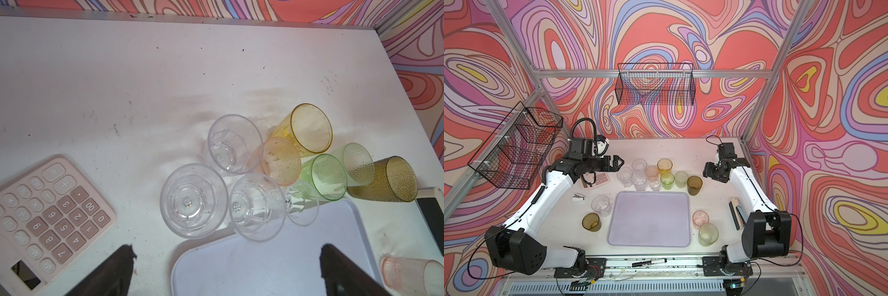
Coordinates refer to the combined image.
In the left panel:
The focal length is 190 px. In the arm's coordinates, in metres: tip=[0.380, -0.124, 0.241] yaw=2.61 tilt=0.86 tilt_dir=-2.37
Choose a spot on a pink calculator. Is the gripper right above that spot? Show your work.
Pink calculator: at (33, 213)
Where the gripper would land: (180, 234)
Gap right in the picture ≈ -0.182 m
Gap up in the picture ≈ 0.025 m
Picture right, in the arm's axes = (cos(yaw), sin(yaw)) = (cos(2.61), sin(2.61)) = (-0.862, 0.507)
Picture up, in the arm's axes = (-sin(yaw), cos(yaw)) = (-0.507, -0.862)
Move = gap right × picture right + gap up × picture up = -0.182 × (-0.862, 0.507) + 0.025 × (-0.507, -0.862) = (0.144, -0.114) m
Goal = tip + move = (0.380, -0.124) + (0.144, -0.114) = (0.524, -0.238) m
Length of the move = √(0.144² + (-0.114)²) = 0.184 m
Lined up (within 0.02 m)? 0.184 ≥ 0.02, so no
